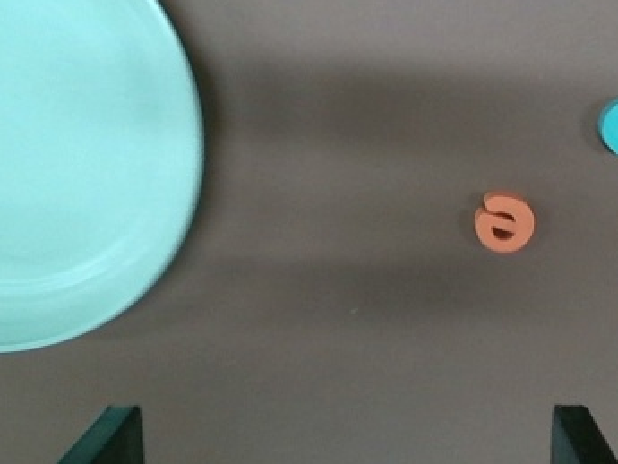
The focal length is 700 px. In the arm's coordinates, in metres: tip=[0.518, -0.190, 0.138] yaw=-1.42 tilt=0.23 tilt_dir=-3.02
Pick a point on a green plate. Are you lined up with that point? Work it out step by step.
Green plate: at (11, 133)
Where the gripper would land: (370, 197)
Gap right in the picture ≈ -0.151 m
Gap up in the picture ≈ 0.033 m
Picture right, in the arm's axes = (cos(yaw), sin(yaw)) = (cos(-1.42), sin(-1.42)) = (0.150, -0.989)
Picture up, in the arm's axes = (-sin(yaw), cos(yaw)) = (0.989, 0.150)
Move = gap right × picture right + gap up × picture up = -0.151 × (0.150, -0.989) + 0.033 × (0.989, 0.150) = (0.010, 0.154) m
Target = tip + move = (0.518, -0.190) + (0.010, 0.154) = (0.528, -0.036) m
Length of the move = √(0.010² + 0.154²) = 0.154 m
Lined up (within 0.02 m)? 0.154 ≥ 0.02, so no
